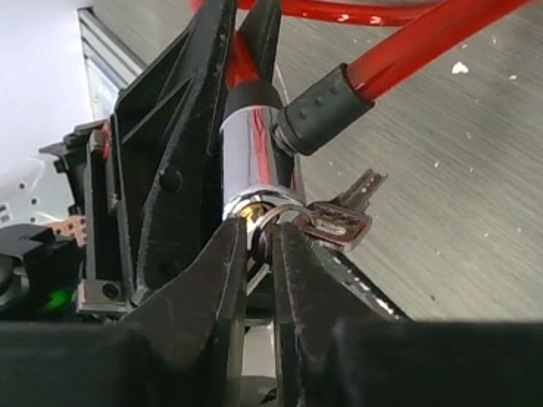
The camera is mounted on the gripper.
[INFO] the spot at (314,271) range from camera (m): 0.106
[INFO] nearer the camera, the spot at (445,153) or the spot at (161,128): spot at (161,128)
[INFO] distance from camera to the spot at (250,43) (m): 0.221
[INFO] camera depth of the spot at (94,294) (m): 0.205
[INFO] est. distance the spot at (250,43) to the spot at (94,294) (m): 0.110
